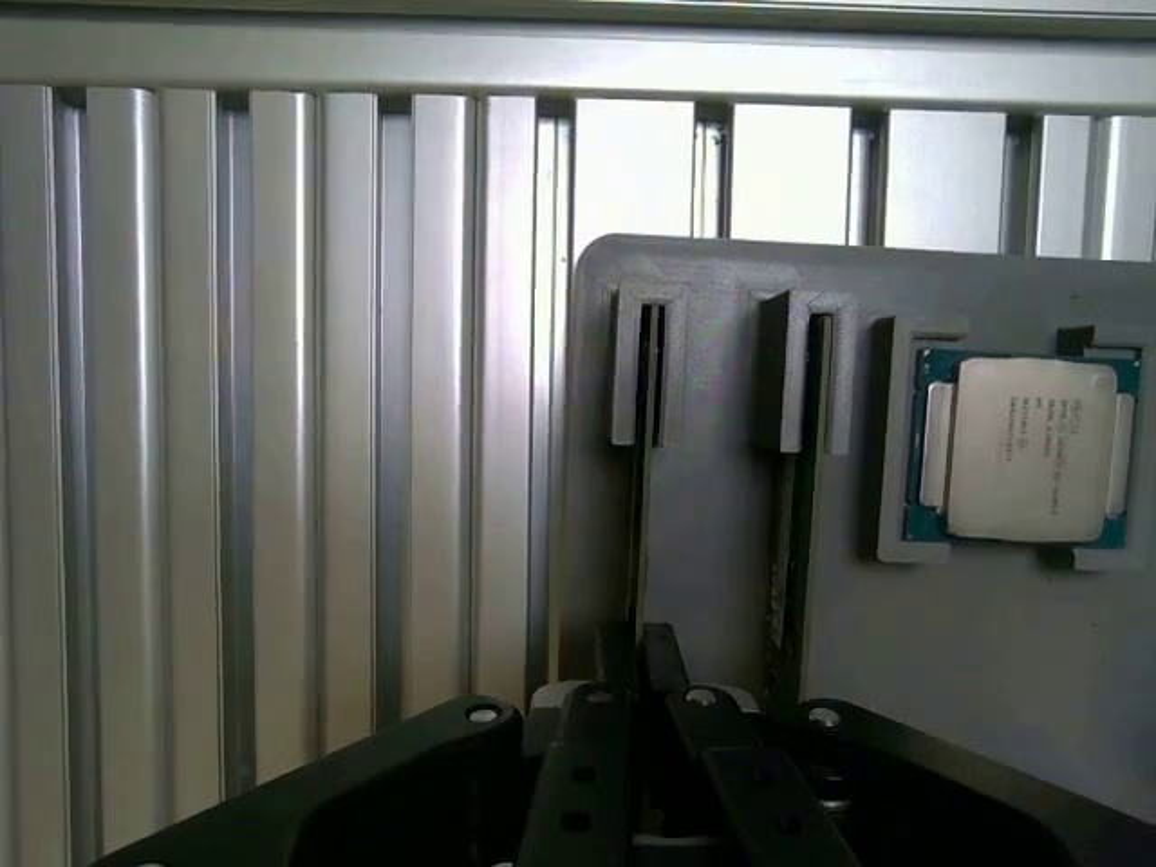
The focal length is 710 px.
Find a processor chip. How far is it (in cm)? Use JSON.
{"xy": [1021, 445], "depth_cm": 16.2}
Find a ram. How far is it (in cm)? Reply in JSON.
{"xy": [642, 488], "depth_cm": 16.8}
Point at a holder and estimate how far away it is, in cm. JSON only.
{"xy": [723, 542], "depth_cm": 17.6}
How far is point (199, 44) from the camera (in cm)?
17.5
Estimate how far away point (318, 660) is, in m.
0.18
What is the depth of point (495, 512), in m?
0.18
